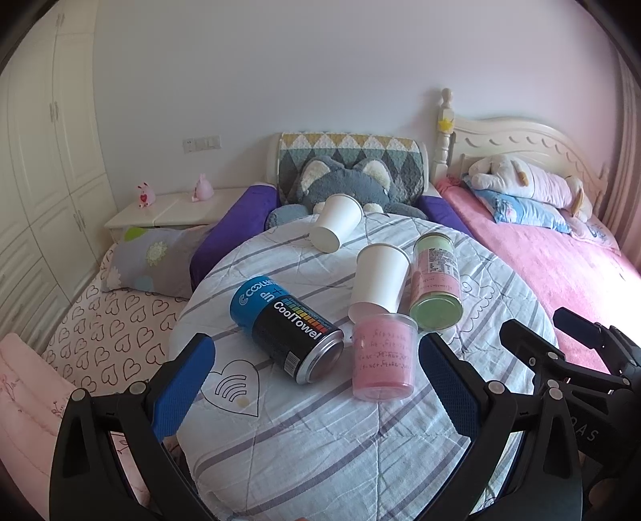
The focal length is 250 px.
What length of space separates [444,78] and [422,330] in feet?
4.160

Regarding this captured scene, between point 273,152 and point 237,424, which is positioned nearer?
point 237,424

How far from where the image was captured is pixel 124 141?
1.149 meters

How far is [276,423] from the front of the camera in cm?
18.8

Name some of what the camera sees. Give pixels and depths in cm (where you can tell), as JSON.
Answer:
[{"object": "grey plush cat", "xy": [345, 188]}, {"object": "white paper cup", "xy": [379, 281], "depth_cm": 26.6}, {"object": "striped cloth", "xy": [321, 441], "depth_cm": 17.4}, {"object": "nightstand", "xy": [172, 213], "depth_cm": 114.1}, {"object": "pink translucent cup", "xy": [383, 363], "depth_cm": 18.8}]

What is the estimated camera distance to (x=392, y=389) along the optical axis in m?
0.176

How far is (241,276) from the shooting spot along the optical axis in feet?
1.165

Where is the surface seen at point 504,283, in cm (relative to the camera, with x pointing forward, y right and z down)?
(33.0, 32.6, 3.3)

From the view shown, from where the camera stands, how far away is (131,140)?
1.154 metres

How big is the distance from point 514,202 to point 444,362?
3.992ft

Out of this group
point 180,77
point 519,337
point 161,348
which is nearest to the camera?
point 519,337

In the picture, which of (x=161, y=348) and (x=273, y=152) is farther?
(x=273, y=152)

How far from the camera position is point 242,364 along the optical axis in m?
0.238

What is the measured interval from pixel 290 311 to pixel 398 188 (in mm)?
967

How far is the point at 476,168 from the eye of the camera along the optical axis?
38.21 inches

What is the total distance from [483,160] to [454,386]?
135.2 cm

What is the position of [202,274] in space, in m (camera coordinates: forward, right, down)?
(0.652, -0.319, 0.030)

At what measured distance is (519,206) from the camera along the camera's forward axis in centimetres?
84.1
